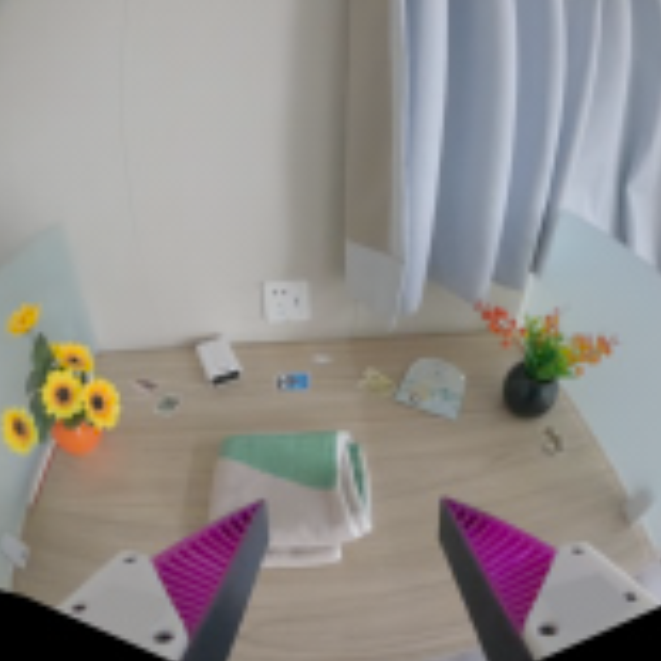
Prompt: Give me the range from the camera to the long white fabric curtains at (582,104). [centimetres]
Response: 46.5

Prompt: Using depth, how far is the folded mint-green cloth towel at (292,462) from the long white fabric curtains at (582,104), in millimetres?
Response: 795

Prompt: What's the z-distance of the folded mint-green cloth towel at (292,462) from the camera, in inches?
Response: 19.2

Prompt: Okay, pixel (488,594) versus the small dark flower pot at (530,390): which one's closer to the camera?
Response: pixel (488,594)

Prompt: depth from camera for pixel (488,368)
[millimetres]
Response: 702

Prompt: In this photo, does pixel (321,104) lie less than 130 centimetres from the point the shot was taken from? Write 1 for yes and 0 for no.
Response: 1

